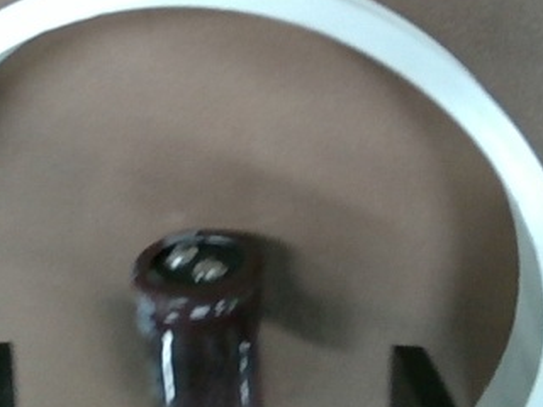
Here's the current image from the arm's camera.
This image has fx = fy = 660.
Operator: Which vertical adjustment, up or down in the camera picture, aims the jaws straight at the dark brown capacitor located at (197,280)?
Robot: up
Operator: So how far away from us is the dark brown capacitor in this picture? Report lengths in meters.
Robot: approx. 0.144 metres
